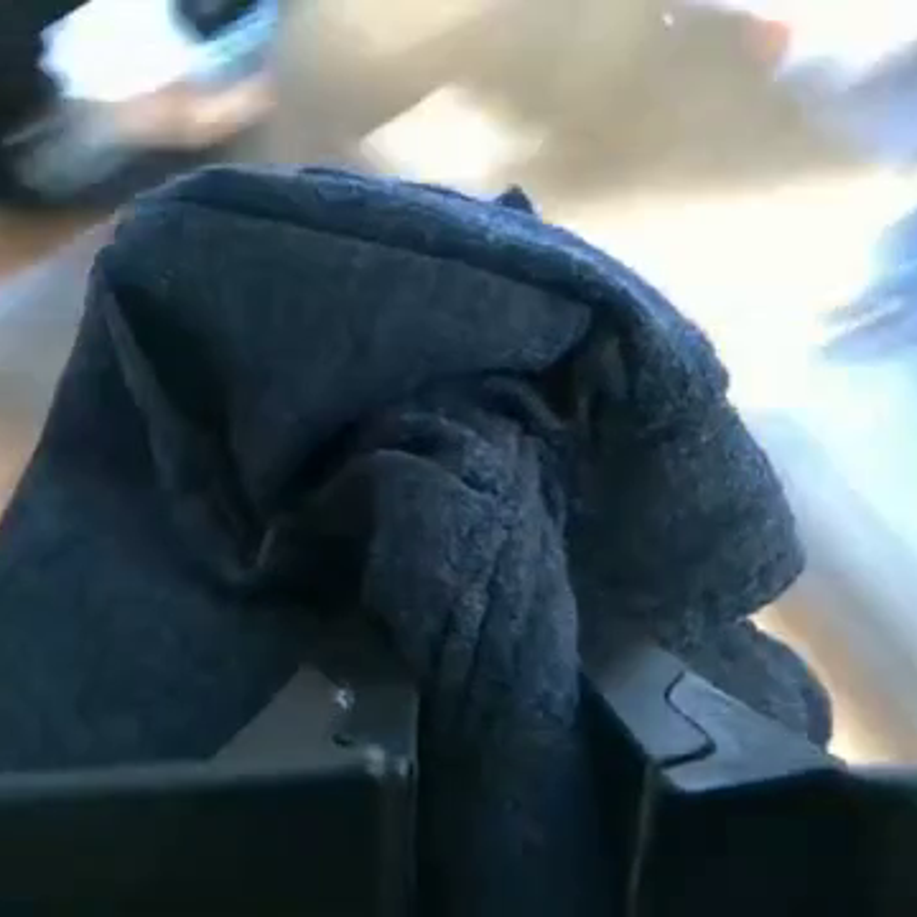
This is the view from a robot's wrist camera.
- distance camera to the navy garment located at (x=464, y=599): 8.2 cm
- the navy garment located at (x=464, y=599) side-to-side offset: 0.6 cm left
